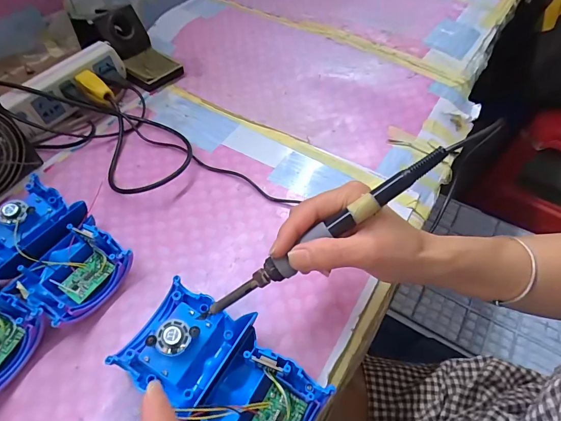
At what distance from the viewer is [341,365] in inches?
12.03

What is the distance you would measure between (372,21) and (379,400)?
0.584 m

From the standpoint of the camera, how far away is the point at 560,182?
1380 millimetres

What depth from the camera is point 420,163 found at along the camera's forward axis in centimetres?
24.2

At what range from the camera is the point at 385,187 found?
24.4 centimetres

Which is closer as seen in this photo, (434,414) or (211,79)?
(434,414)

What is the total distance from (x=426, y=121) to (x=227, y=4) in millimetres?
427

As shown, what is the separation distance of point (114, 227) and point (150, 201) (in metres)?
0.048

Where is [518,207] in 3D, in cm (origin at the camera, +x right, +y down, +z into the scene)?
(71.5, -1.0, 106.6)

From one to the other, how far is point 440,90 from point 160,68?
0.410m

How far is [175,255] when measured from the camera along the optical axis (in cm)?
36.1

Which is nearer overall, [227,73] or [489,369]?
[489,369]

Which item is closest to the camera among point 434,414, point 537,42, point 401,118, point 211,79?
point 434,414

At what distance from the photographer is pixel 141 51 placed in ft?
1.776

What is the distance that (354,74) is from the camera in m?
0.523

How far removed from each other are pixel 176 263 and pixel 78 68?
31.9cm

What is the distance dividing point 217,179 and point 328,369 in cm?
23.8

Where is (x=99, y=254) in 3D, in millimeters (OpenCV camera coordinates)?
(-171, 42, 335)

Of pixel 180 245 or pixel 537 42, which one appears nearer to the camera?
pixel 180 245

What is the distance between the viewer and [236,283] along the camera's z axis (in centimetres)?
34.1

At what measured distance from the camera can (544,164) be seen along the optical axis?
54.41 inches

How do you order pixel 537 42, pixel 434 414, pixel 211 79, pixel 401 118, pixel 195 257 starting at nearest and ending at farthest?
1. pixel 195 257
2. pixel 434 414
3. pixel 401 118
4. pixel 211 79
5. pixel 537 42

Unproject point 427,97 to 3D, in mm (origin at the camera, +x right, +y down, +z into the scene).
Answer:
(200, -153, 482)
